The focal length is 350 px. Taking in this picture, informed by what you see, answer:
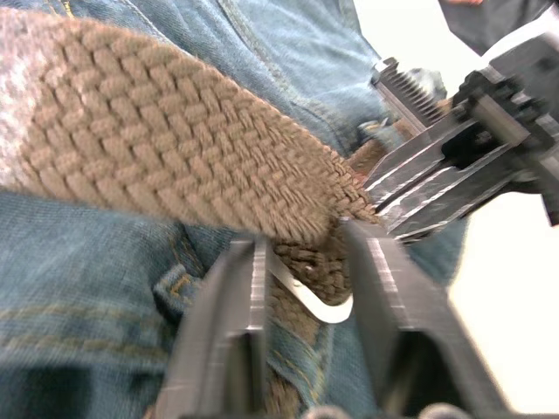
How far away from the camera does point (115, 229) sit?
100mm

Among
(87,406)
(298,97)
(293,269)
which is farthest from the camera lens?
(298,97)

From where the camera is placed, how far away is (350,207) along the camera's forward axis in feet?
0.392

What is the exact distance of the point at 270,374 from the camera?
0.094 metres

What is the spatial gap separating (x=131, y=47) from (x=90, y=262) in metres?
0.054

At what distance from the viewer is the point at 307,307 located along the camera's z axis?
105 millimetres

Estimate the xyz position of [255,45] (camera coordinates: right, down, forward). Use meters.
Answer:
(-0.015, -0.106, 0.223)

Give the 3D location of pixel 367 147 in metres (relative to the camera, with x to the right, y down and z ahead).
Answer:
(0.047, -0.033, 0.182)

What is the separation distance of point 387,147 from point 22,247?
161mm

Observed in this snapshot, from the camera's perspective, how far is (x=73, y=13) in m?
0.150

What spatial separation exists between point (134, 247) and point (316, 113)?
0.436 feet

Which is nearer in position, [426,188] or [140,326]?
[140,326]

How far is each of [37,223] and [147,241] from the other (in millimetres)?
30

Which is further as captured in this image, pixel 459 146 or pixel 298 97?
pixel 298 97

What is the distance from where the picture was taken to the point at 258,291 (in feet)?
0.254

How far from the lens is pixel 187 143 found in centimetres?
7.4

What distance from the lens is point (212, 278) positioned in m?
0.088

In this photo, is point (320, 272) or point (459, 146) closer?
point (320, 272)

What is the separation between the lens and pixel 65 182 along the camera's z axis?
0.206 ft

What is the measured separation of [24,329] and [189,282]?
0.041m

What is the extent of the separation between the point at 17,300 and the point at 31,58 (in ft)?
0.169

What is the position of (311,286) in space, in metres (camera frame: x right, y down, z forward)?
(0.010, 0.024, 0.107)

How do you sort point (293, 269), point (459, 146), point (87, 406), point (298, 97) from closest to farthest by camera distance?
point (87, 406), point (293, 269), point (459, 146), point (298, 97)
